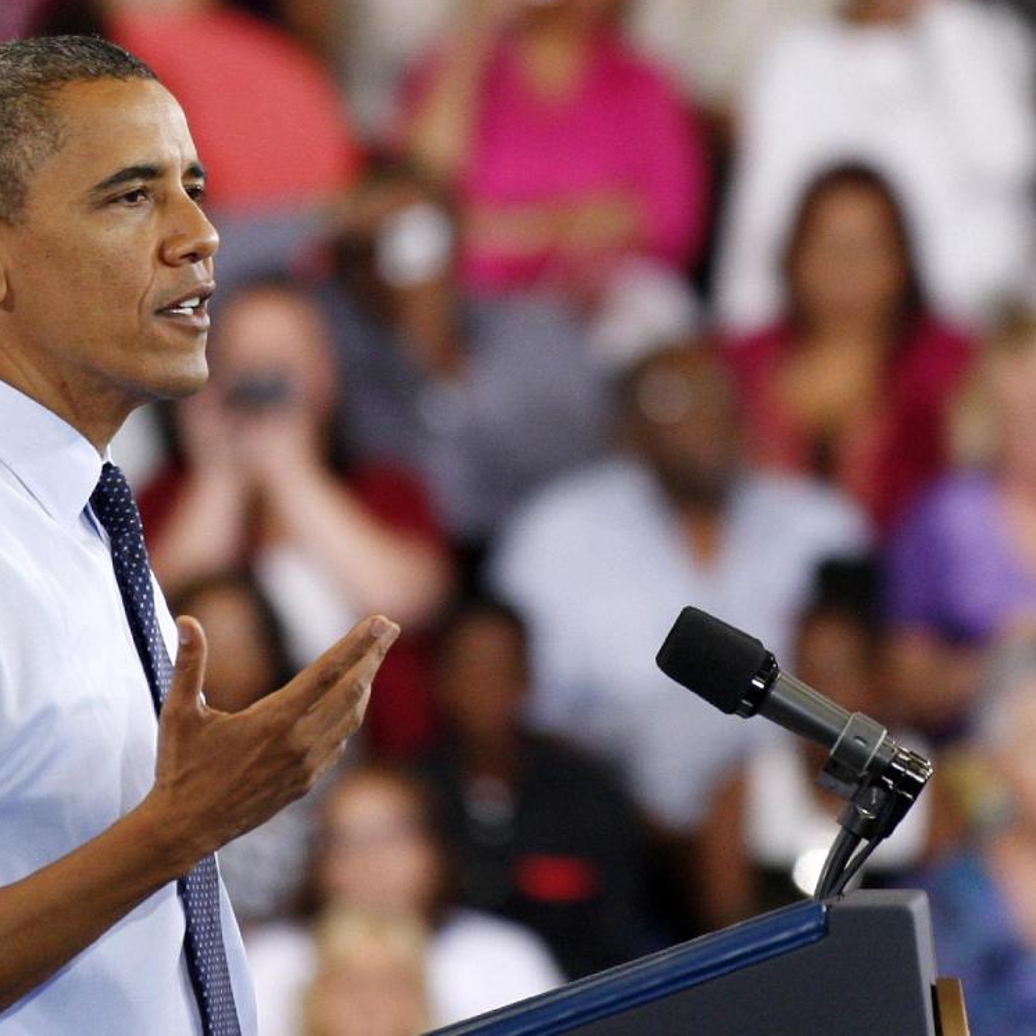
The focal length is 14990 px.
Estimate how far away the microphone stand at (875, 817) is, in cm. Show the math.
Opposite edges: (910, 747), (813, 901)
Real span parallel to the image plane ≈ 10.5 cm
Span in pixels = √((910 - 813)² + (901 - 747)²) = 182 px
Distance = focal length · real span / span in pixels = 14990 · 10.5 / 182 = 864.8 cm
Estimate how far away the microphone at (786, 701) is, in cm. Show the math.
Opposite edges: (667, 632), (896, 763)
Real span parallel to the image plane ≈ 15.3 cm
Span in pixels = √((896 - 667)² + (763 - 632)²) = 264 px
Distance = focal length · real span / span in pixels = 14990 · 15.3 / 264 = 868.7 cm
